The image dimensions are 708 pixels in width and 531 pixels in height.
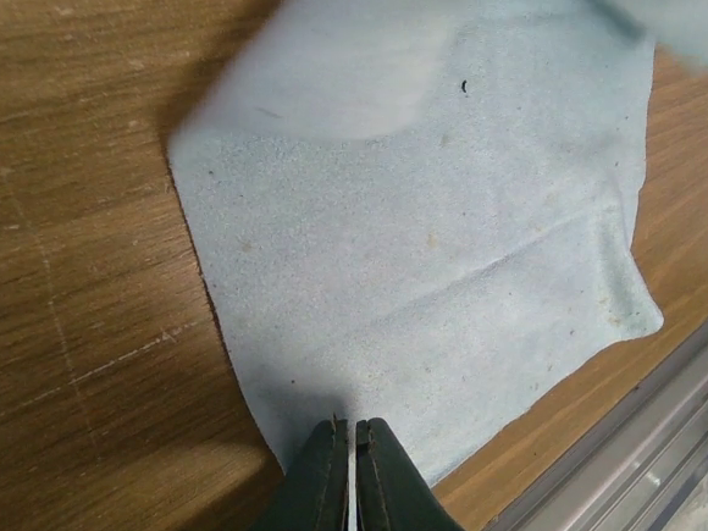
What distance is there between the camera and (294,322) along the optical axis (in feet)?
0.278

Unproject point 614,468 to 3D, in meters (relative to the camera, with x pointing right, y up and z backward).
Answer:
(0.106, -0.083, -0.192)

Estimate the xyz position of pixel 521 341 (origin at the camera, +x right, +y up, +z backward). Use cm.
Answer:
(4.5, -2.0, -12.7)

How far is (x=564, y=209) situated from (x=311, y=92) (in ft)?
0.260

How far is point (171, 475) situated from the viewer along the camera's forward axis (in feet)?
0.253

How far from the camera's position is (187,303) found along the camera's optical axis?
73 mm

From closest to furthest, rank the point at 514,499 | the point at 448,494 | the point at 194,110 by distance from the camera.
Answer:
the point at 194,110 → the point at 448,494 → the point at 514,499

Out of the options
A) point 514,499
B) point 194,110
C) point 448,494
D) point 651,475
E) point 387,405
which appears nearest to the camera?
point 194,110

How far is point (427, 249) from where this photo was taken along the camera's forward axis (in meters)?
0.100

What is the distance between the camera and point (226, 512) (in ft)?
0.279

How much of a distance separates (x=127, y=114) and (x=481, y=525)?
0.139 meters

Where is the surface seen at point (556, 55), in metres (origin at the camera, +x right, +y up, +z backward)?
(0.046, 0.048, -0.111)

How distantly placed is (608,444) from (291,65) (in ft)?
0.629

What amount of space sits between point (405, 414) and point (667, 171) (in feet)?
0.396

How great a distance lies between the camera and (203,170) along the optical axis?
70 millimetres

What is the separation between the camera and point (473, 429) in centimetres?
12.3

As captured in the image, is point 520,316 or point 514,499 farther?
point 514,499

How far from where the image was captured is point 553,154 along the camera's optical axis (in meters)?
0.118

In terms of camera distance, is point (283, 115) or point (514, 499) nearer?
point (283, 115)

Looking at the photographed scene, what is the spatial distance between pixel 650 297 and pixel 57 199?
0.175 m

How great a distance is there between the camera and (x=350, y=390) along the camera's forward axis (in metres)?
0.096

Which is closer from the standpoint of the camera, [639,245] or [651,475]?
[639,245]

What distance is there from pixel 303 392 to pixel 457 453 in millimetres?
54
